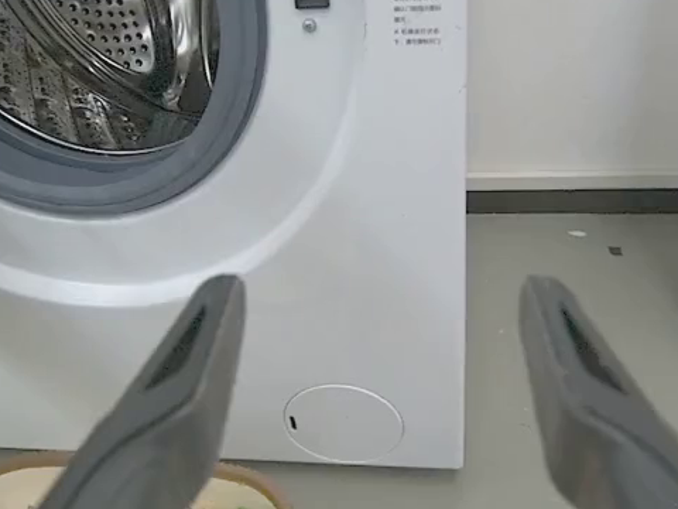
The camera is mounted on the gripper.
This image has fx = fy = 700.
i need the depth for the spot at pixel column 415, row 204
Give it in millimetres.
497 millimetres
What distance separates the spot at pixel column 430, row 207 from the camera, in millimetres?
497 millimetres
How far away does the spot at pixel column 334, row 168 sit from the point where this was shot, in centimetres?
49.6 centimetres
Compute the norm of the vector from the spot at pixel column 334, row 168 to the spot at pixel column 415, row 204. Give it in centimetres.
6.3 centimetres
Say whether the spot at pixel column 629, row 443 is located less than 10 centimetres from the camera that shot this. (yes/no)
yes
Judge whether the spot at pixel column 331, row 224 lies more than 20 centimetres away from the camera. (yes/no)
yes
